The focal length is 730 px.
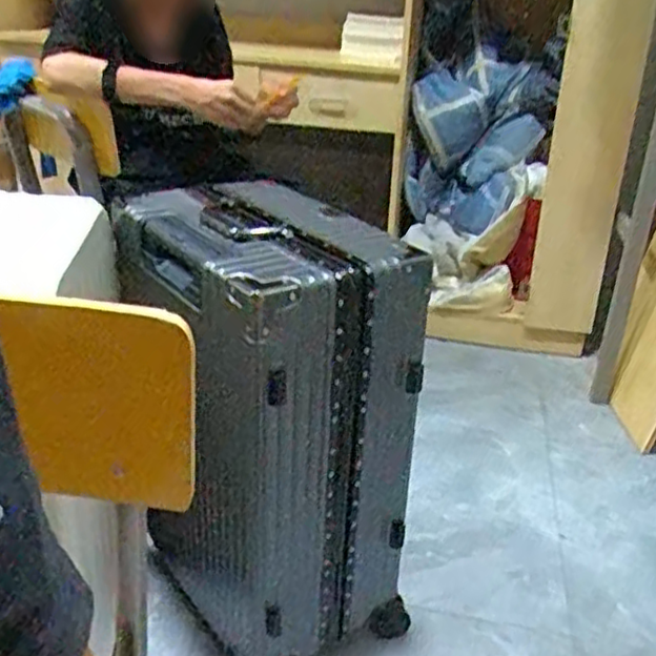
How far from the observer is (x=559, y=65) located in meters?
1.66

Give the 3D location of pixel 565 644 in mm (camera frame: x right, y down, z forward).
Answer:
(379, 507, 1137)

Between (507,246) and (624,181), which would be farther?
(507,246)

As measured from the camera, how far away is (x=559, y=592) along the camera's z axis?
1.23m

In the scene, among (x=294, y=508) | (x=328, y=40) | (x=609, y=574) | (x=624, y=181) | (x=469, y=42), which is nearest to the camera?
(x=294, y=508)

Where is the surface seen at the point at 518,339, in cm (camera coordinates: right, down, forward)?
(51.9, 3.0, 195.7)

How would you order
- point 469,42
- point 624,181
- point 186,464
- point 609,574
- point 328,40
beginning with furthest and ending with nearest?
point 328,40 → point 469,42 → point 624,181 → point 609,574 → point 186,464

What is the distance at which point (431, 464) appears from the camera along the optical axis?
1467mm

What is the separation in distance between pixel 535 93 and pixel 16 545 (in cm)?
174.9

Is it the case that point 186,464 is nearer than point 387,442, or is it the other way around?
point 186,464

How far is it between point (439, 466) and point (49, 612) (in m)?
1.27

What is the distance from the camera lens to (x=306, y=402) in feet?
2.65

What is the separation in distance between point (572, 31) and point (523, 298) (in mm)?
677

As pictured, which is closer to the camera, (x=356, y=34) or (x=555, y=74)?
(x=555, y=74)

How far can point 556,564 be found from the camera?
1.29m

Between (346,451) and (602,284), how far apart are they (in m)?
1.28

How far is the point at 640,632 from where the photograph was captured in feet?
3.79

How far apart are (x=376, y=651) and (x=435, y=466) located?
17.99 inches

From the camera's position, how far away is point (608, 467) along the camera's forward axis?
4.941 ft

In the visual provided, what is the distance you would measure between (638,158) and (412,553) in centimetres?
95.2

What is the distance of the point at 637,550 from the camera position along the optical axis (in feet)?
4.33

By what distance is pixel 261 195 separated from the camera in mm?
1043

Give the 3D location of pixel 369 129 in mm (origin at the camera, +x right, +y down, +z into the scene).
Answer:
(110, -521, 1917)
